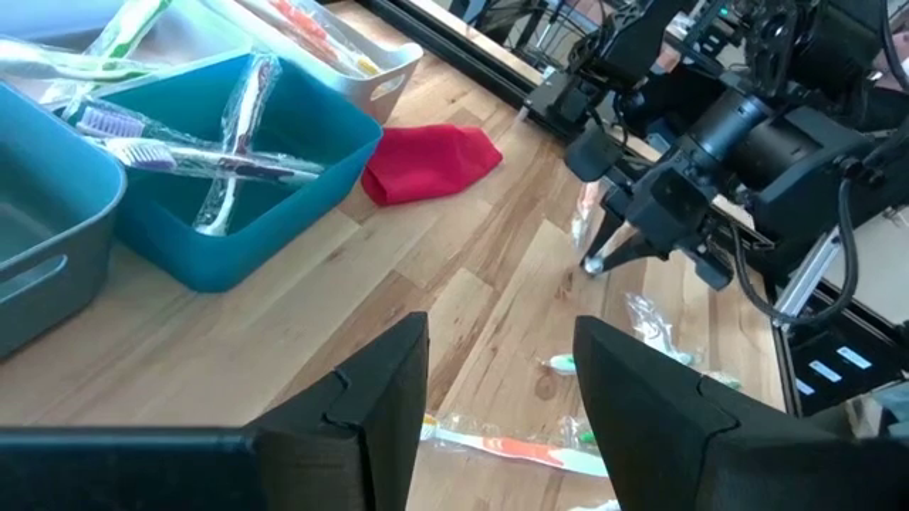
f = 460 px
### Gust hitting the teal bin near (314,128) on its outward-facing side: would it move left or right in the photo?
right

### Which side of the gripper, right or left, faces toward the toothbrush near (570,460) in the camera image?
right

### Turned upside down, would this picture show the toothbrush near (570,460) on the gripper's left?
yes

